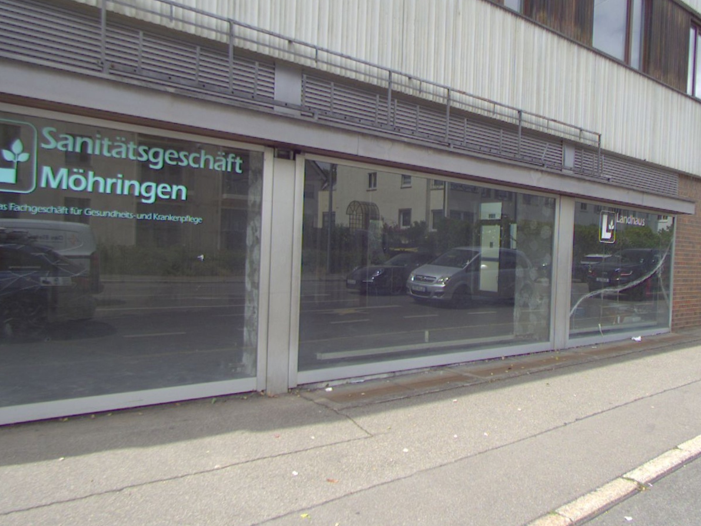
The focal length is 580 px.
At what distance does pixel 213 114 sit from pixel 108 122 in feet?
2.68

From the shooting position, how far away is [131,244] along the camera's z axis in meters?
9.97

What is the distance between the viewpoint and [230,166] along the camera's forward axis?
543 cm

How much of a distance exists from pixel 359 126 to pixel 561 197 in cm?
411

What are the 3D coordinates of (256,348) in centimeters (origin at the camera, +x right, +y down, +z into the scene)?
(-91, 80, 575)

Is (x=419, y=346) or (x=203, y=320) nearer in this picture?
(x=419, y=346)

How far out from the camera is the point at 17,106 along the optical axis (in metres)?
4.38

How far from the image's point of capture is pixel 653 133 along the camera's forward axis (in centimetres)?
996

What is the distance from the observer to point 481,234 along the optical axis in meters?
18.2

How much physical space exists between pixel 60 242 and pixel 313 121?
5.44 meters

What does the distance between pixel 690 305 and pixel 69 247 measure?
11369mm

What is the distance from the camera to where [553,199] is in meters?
8.66

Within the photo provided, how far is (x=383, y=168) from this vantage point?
646 centimetres

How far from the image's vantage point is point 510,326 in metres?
10.00

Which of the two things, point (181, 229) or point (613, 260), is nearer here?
point (181, 229)

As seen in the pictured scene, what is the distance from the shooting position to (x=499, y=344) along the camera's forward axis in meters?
8.07

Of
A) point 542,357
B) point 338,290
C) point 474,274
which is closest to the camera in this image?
point 542,357

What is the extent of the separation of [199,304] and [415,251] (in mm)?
10615

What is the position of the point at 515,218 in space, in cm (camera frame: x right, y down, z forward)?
(228, -58, 795)

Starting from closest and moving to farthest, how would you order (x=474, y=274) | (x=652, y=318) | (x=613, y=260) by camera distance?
(x=652, y=318), (x=613, y=260), (x=474, y=274)

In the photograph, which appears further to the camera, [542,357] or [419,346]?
[542,357]

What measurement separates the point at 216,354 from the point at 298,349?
0.91 m

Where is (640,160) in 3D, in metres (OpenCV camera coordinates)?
(5.07, -1.72, 9.97)
